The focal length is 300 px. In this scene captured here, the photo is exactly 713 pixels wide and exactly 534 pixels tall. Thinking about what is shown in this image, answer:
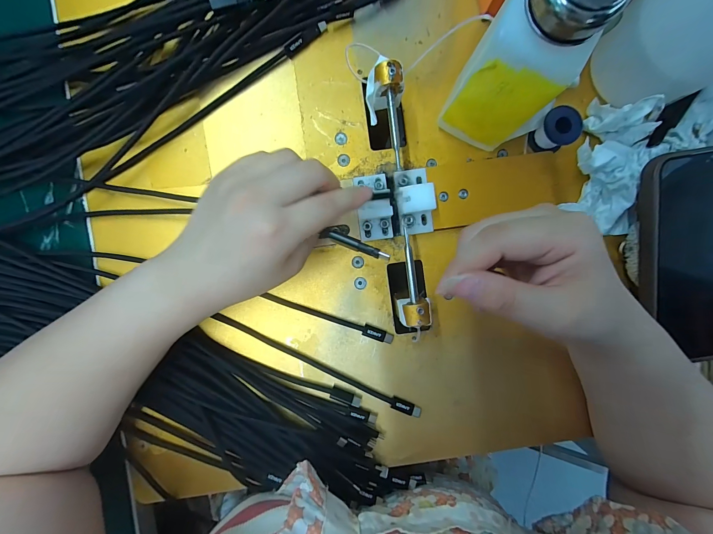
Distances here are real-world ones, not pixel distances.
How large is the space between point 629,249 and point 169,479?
42.5 cm

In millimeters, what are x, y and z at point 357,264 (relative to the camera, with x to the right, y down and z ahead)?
(1, -2, 253)

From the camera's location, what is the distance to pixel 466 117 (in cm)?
21.3

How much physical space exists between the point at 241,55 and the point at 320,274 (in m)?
0.188

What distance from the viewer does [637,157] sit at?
24.2 centimetres

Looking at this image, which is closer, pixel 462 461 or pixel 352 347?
pixel 352 347

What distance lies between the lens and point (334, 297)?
0.833 feet

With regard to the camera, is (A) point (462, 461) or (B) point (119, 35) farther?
(A) point (462, 461)

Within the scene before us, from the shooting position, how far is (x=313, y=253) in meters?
0.253

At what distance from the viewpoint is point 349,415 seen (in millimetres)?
249

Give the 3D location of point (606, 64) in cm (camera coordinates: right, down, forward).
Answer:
(19.2, -15.6, 23.1)

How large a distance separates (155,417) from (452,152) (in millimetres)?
333

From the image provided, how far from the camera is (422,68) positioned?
0.250 m

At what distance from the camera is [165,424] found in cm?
25.2

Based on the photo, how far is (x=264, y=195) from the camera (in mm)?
163

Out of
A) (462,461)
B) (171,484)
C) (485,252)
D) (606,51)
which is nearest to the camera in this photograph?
(485,252)

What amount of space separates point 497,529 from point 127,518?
29.8 centimetres

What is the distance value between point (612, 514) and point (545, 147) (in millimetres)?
275

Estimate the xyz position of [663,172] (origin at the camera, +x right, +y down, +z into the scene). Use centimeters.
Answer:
(21.7, -6.7, 21.2)

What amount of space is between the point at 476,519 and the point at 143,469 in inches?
10.63

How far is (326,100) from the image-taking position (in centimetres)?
25.0

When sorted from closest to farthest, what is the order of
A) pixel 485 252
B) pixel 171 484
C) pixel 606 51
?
1. pixel 485 252
2. pixel 606 51
3. pixel 171 484

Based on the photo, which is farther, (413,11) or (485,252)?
(413,11)
